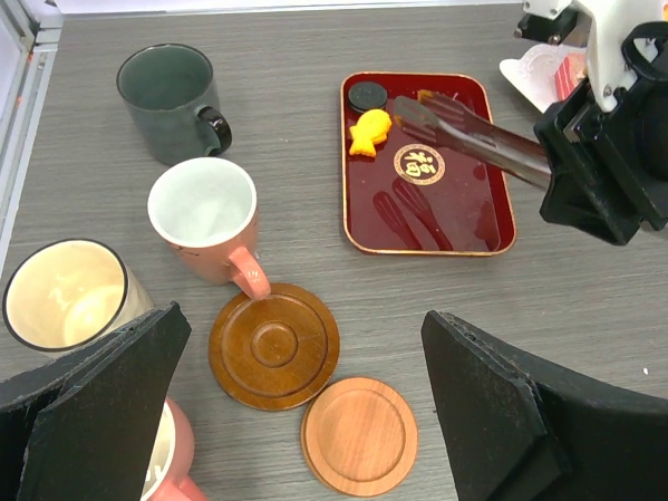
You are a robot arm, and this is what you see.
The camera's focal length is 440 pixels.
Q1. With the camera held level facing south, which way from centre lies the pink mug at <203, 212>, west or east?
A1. East.

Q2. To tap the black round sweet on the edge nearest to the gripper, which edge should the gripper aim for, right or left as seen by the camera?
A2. Left.

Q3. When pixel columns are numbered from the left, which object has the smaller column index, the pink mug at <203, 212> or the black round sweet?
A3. The pink mug.

